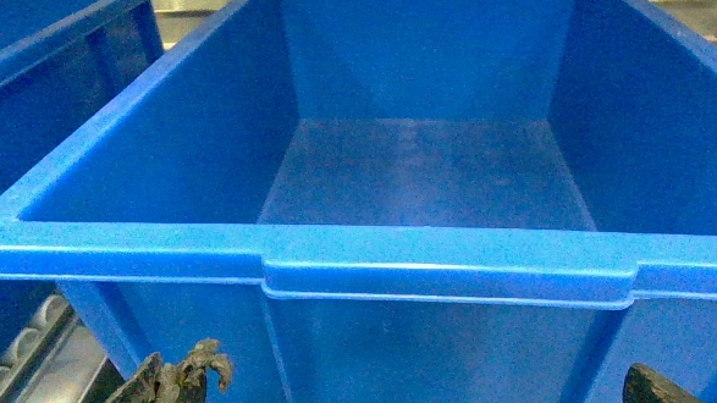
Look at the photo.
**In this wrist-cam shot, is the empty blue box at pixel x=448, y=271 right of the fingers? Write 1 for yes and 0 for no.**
1

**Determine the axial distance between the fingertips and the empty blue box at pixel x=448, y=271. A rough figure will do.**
5 centimeters.

